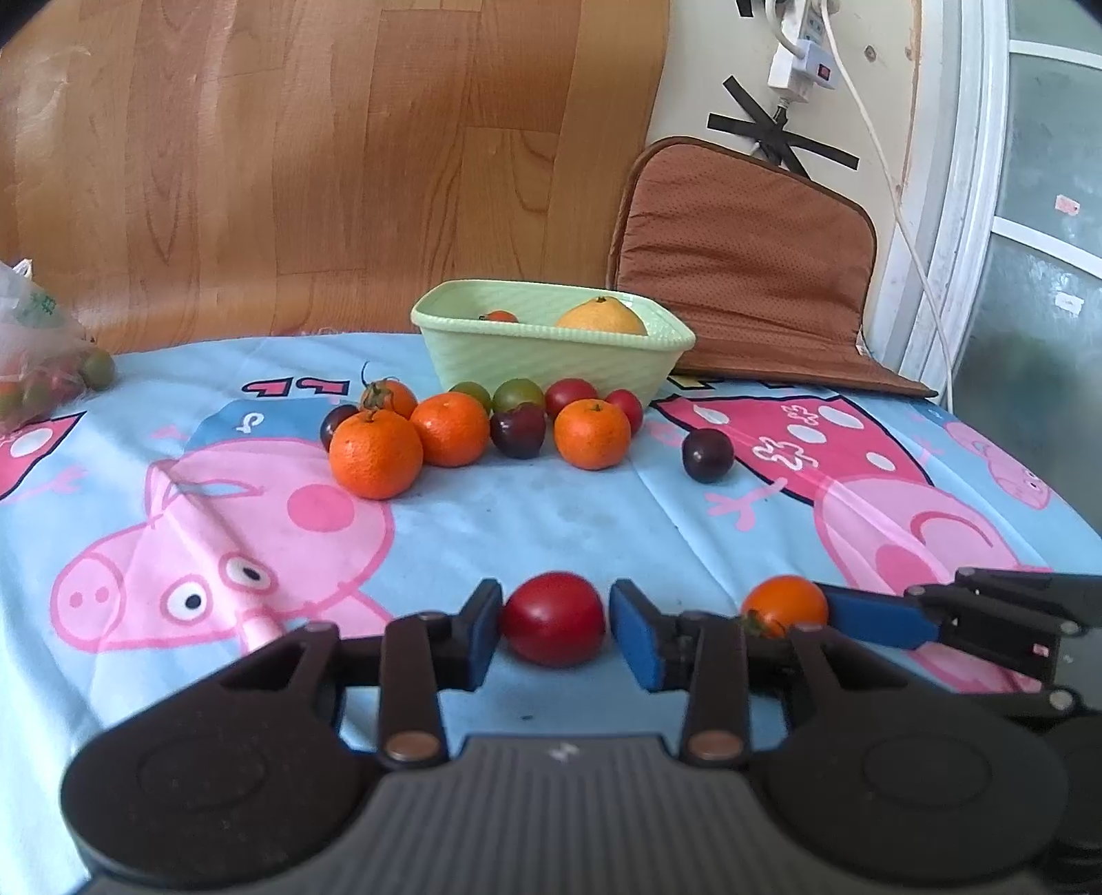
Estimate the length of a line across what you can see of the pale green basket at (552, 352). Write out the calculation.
Physical span ≈ 15.5 cm
Edge pixels: (421, 331), (684, 351)
Apparent span = √((684 − 421)² + (351 − 331)²) = 264 px
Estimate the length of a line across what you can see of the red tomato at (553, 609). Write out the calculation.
Physical span ≈ 3.0 cm
Edge pixels: (553, 571), (553, 668)
Apparent span = 668 − 571 = 97 px
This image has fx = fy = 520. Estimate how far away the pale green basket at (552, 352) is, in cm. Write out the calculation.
Distance from the camera = focal length × physical span ÷ apparent span = 520 × 15.5 ÷ 264 = 30.5 cm
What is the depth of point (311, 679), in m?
0.072
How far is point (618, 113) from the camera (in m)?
0.415
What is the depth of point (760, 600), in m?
0.162
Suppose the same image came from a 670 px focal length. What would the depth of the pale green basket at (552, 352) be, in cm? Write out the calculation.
Distance from the camera = focal length × physical span ÷ apparent span = 670 × 15.5 ÷ 264 = 39.3 cm
